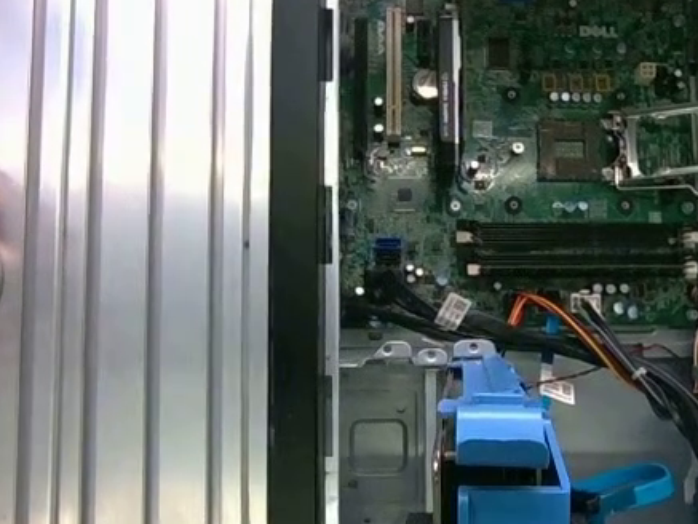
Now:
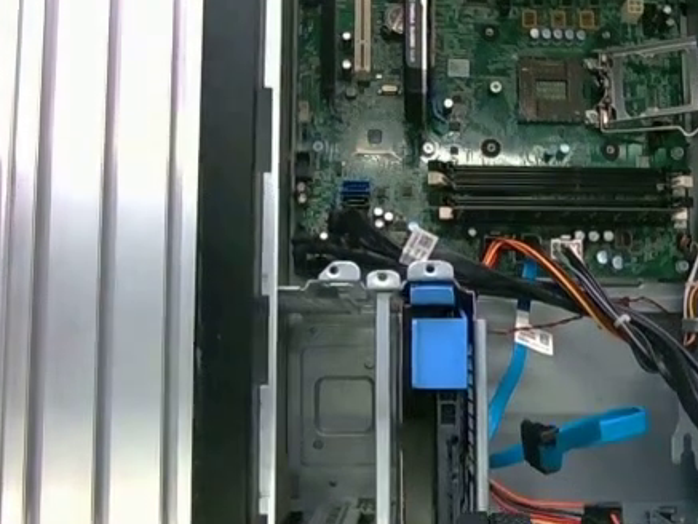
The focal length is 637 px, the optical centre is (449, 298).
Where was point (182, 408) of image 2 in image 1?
[225, 449]
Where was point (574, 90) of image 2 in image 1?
[591, 149]
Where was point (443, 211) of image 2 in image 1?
[471, 268]
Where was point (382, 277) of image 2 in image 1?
[431, 354]
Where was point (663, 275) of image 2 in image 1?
[675, 323]
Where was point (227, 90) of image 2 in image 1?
[293, 190]
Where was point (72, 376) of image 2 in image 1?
[121, 420]
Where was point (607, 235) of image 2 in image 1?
[623, 288]
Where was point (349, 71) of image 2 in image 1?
[380, 134]
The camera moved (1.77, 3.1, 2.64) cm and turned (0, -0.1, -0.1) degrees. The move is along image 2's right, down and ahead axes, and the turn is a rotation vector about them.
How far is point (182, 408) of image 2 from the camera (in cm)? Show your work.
Same point in image 1: (225, 449)
Lens distortion: small
Without the rotation = (225, 449) rotated by (0, 0.1, 0.1) degrees = (226, 449)
Disparity in x = 226 - 182 = 44 px
Pixels from centre = 226 - 449 = -223 px
Depth = (focal length × move right - pixels from centre × move ahead) / disparity = (637 × 1.77 - (-223) × 2.64) / 44 = (1127.49 - (-588.72)) / 44 = 1716.21 / 44 = 39.0 cm
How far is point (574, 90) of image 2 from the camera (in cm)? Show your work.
Same point in image 1: (591, 149)
Lens distortion: small
Without the rotation = (591, 149) rotated by (0, 0.1, 0.1) degrees = (592, 149)
Disparity in y = 149 - 90 = 59 px
Pixels from centre = 149 - 298 = -149 px
Depth = (focal length × move down - pixels from centre × move ahead) / disparity = (637 × 3.1 - (-149) × 2.64) / 59 = (1974.7 - (-393.36)) / 59 = 2368.06 / 59 = 40.1 cm
